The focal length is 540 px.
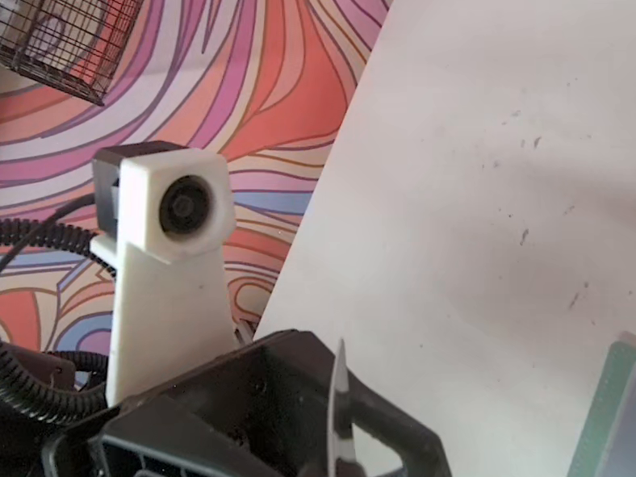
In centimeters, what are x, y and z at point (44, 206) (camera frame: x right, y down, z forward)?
(-30.2, -3.5, 60.2)

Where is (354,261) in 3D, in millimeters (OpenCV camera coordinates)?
(35, 20, 527)

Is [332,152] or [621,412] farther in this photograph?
[332,152]

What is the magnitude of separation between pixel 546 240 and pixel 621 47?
4.88 inches

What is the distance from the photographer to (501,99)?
0.412m

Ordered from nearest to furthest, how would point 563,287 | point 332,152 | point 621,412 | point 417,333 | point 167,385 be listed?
point 167,385 < point 621,412 < point 563,287 < point 417,333 < point 332,152

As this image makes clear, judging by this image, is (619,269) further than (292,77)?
No

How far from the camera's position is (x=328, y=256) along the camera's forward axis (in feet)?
1.880

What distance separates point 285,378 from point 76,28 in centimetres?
48.1

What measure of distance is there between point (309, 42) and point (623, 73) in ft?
1.334

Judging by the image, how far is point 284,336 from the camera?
0.209 metres

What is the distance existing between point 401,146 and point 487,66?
111 mm

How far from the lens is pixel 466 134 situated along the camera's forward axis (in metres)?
0.436

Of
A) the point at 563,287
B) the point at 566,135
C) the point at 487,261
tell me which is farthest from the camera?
the point at 487,261

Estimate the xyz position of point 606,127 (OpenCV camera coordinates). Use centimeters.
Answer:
(17.6, -6.4, 32.4)

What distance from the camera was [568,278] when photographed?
0.321 m

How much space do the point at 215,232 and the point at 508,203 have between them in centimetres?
25.1

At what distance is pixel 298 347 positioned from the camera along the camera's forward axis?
0.199 m

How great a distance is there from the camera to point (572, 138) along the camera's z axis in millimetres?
344

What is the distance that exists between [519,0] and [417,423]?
38.2 centimetres

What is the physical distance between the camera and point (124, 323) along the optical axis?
18.4cm

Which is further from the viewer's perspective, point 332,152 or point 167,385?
point 332,152

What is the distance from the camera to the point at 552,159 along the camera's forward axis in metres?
0.354
